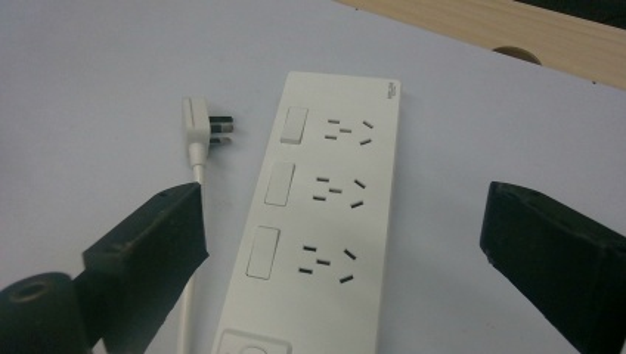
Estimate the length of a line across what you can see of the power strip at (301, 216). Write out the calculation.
Physical size ≈ 8.2 cm
Edge pixels: (250, 211), (387, 225)
Size in pixels = √((387 − 250)² + (225 − 211)²) = 138 px
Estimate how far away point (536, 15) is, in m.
0.285
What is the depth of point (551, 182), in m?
0.212
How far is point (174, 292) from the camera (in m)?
0.079
